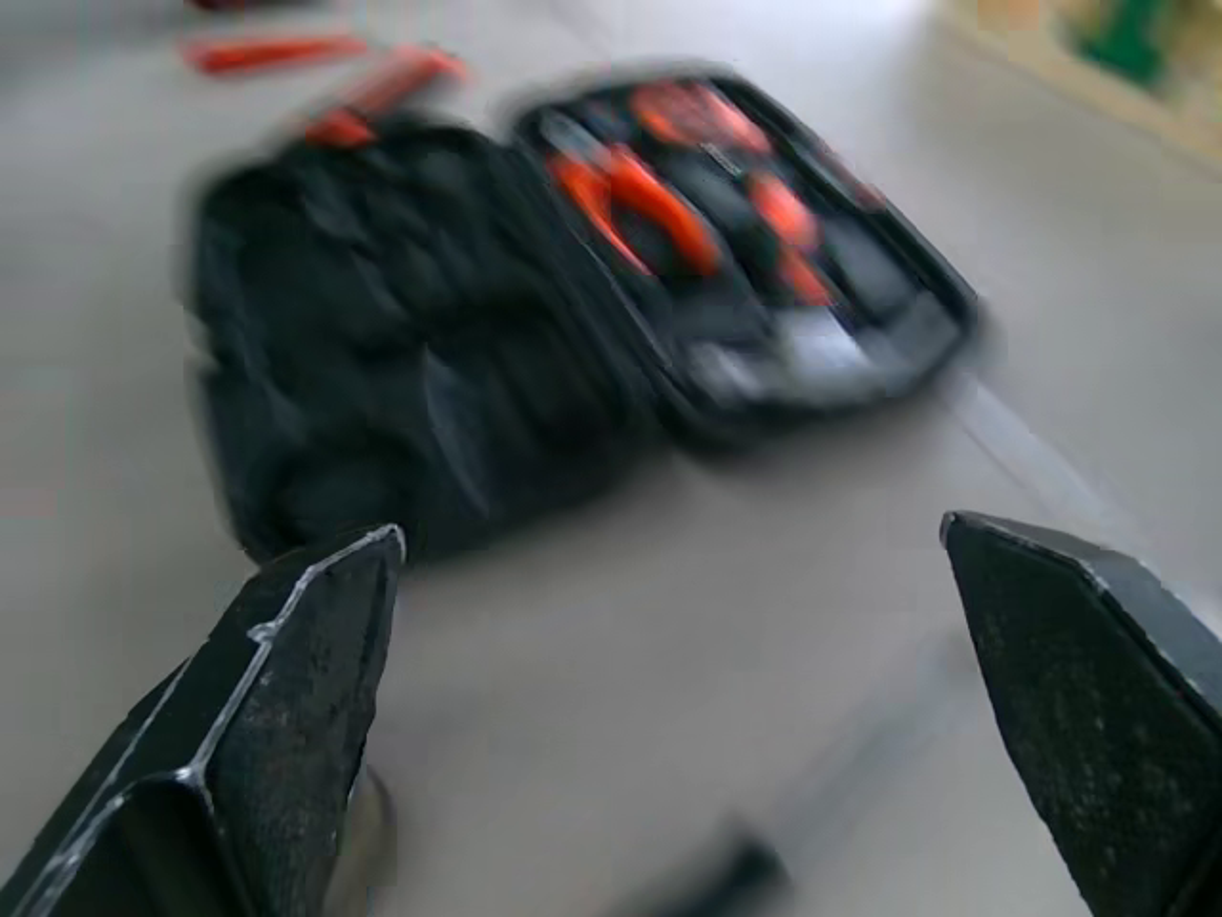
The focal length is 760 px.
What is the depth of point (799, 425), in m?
0.257
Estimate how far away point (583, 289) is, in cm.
28.5
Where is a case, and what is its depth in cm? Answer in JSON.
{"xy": [571, 287], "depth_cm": 28.5}
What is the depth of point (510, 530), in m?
0.248
